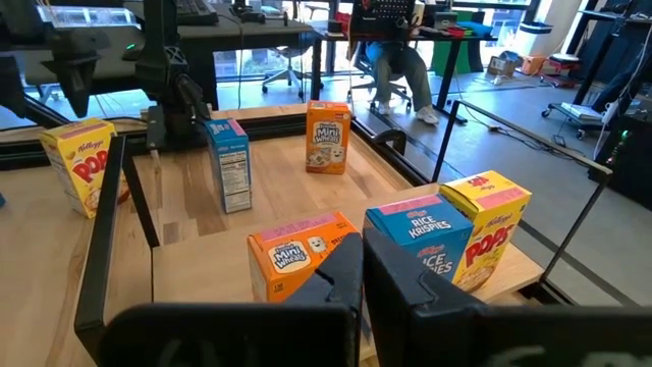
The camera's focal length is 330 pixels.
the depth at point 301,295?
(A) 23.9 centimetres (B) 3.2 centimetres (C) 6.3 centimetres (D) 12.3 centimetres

C

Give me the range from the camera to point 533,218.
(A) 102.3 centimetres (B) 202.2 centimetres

B

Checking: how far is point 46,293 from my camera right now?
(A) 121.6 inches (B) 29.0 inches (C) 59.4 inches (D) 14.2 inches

D

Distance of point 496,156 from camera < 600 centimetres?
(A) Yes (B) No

A

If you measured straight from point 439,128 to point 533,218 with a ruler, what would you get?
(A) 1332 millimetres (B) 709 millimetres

A

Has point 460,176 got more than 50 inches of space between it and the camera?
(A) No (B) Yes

B

